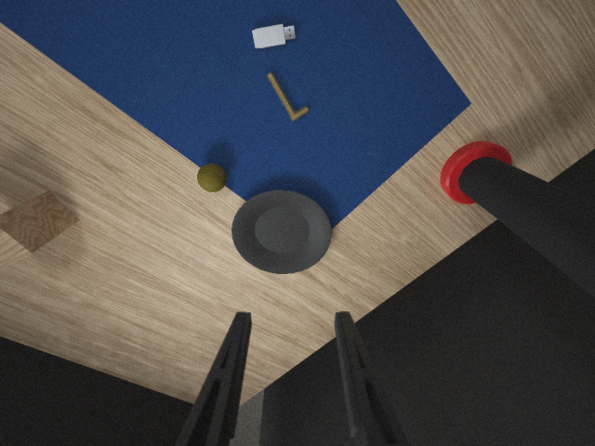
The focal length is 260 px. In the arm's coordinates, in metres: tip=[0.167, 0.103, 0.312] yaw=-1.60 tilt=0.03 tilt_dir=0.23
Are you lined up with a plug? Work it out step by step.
Plug: pixel (272, 35)
Where the gripper would land: (295, 138)
Error right in the picture ≈ -0.026 m
Error up in the picture ≈ 0.113 m
Picture right, in the arm's axes = (cos(yaw), sin(yaw)) = (cos(-1.60), sin(-1.60)) = (-0.029, -1.000)
Picture up, in the arm's axes = (-sin(yaw), cos(yaw)) = (1.000, -0.029)
Move = error right * picture right + error up * picture up = -0.026 * (-0.029, -1.000) + 0.113 * (1.000, -0.029) = (0.114, 0.023) m
New position = tip + move = (0.167, 0.103) + (0.114, 0.023) = (0.281, 0.126) m
Length of the move = sqrt(0.114^2 + 0.023^2) = 0.116 m
Lined up (within 0.02 m)? 0.116 >= 0.02, so no
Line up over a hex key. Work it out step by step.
Hex key: pixel (284, 99)
Where the gripper would land: (295, 138)
Error right in the picture ≈ -0.013 m
Error up in the picture ≈ 0.048 m
Picture right, in the arm's axes = (cos(yaw), sin(yaw)) = (cos(-1.60), sin(-1.60)) = (-0.029, -1.000)
Picture up, in the arm's axes = (-sin(yaw), cos(yaw)) = (1.000, -0.029)
Move = error right * picture right + error up * picture up = -0.013 * (-0.029, -1.000) + 0.048 * (1.000, -0.029) = (0.048, 0.012) m
New position = tip + move = (0.167, 0.103) + (0.048, 0.012) = (0.215, 0.115) m
Length of the move = sqrt(0.048^2 + 0.012^2) = 0.049 m
Already lined up (within 0.02 m)? 0.049 >= 0.02, so no
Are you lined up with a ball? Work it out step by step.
Ball: pixel (211, 177)
Where the gripper would land: (295, 138)
Error right in the picture ≈ -0.111 m
Error up in the picture ≈ -0.045 m
Picture right, in the arm's axes = (cos(yaw), sin(yaw)) = (cos(-1.60), sin(-1.60)) = (-0.029, -1.000)
Picture up, in the arm's axes = (-sin(yaw), cos(yaw)) = (1.000, -0.029)
Move = error right * picture right + error up * picture up = -0.111 * (-0.029, -1.000) + (-0.045) * (1.000, -0.029) = (-0.042, 0.112) m
New position = tip + move = (0.167, 0.103) + (-0.042, 0.112) = (0.125, 0.215) m
Length of the move = sqrt((-0.042)^2 + 0.112^2) = 0.120 m
Lined up (within 0.02 m)? 0.120 >= 0.02, so no
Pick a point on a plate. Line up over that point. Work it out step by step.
Plate: pixel (281, 231)
Where the gripper would land: (295, 138)
Error right in the picture ≈ -0.022 m
Error up in the picture ≈ -0.151 m
Picture right, in the arm's axes = (cos(yaw), sin(yaw)) = (cos(-1.60), sin(-1.60)) = (-0.029, -1.000)
Picture up, in the arm's axes = (-sin(yaw), cos(yaw)) = (1.000, -0.029)
Move = error right * picture right + error up * picture up = -0.022 * (-0.029, -1.000) + (-0.151) * (1.000, -0.029) = (-0.150, 0.026) m
New position = tip + move = (0.167, 0.103) + (-0.150, 0.026) = (0.017, 0.129) m
Length of the move = sqrt((-0.150)^2 + 0.026^2) = 0.152 m
Already lined up (within 0.02 m)? 0.152 >= 0.02, so no
